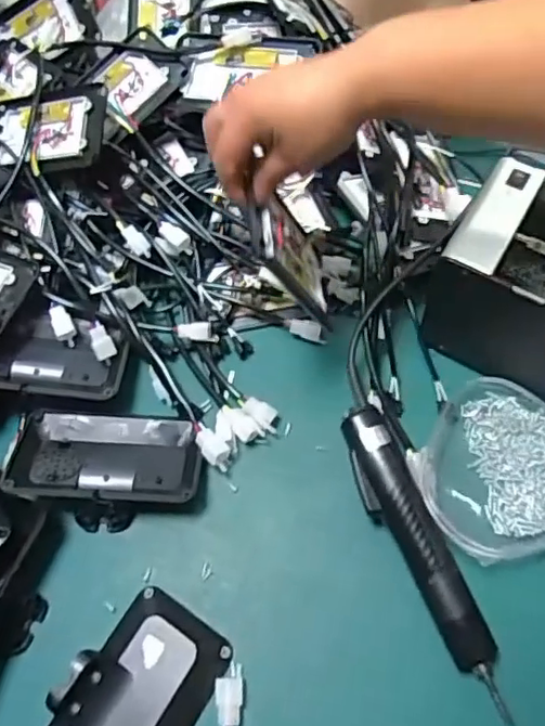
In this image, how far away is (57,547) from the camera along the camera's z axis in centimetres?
56.4

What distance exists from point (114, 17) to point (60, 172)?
0.796 ft

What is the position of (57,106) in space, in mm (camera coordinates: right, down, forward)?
(-219, -262, 630)

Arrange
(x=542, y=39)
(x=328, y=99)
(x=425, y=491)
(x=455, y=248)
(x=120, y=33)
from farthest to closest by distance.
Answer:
(x=120, y=33)
(x=425, y=491)
(x=455, y=248)
(x=328, y=99)
(x=542, y=39)

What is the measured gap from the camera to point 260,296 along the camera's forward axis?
2.060 feet

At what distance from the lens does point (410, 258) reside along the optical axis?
62.0 cm

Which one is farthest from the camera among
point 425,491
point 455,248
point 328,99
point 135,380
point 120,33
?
point 120,33

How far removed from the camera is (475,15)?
345mm

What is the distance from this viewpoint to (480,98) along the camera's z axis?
1.179 ft

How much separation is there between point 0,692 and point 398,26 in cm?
54.8

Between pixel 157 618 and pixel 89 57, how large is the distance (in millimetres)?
606

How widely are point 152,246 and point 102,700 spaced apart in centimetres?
38.1

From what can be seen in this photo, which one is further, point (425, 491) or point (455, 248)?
point (425, 491)

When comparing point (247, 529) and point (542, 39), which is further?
point (247, 529)

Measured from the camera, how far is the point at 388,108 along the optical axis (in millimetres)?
380

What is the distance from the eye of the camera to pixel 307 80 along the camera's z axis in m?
0.390

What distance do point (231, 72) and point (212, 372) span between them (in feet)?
0.997

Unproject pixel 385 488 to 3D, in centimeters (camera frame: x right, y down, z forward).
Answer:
(9.0, 9.8, 52.4)

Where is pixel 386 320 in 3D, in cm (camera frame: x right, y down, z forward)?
(10.6, -4.1, 59.4)

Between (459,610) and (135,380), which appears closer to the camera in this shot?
(459,610)

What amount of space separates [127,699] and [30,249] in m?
0.395

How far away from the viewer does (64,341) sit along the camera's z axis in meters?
0.610

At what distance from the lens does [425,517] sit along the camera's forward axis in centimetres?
51.8
